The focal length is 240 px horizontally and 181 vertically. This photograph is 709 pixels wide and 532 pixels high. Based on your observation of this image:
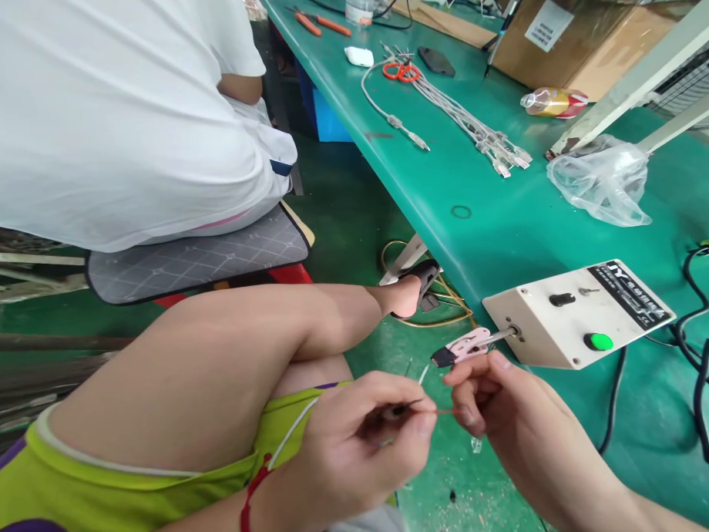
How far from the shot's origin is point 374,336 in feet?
3.191

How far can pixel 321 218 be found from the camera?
1.344m

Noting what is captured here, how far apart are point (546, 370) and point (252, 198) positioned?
54.2 cm

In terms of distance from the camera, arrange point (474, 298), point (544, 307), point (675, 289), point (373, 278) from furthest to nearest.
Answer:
point (373, 278) > point (675, 289) > point (474, 298) > point (544, 307)

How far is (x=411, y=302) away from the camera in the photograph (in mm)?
648

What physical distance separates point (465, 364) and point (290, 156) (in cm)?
58.5

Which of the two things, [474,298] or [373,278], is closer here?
[474,298]

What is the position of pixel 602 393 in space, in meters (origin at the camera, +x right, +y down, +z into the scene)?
(0.245, 0.171, 0.198)

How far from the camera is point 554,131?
0.513 meters

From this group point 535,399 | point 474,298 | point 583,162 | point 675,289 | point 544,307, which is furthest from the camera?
point 583,162

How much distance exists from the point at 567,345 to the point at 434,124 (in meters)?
0.507

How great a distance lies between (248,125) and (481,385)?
2.018 feet

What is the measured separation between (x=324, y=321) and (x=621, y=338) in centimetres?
31.9

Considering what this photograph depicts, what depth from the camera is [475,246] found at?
11.04 inches

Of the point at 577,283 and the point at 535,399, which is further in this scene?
the point at 577,283

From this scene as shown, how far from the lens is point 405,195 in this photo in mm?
318

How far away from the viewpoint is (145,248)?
1.830 ft

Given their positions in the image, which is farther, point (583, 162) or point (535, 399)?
point (583, 162)

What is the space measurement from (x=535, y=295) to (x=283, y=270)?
739 mm

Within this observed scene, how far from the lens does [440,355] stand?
0.186 meters

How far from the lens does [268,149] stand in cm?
50.9

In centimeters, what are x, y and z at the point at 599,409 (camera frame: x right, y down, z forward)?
(23.2, 18.4, 19.0)

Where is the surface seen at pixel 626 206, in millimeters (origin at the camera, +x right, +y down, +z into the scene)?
(439, -129, 303)
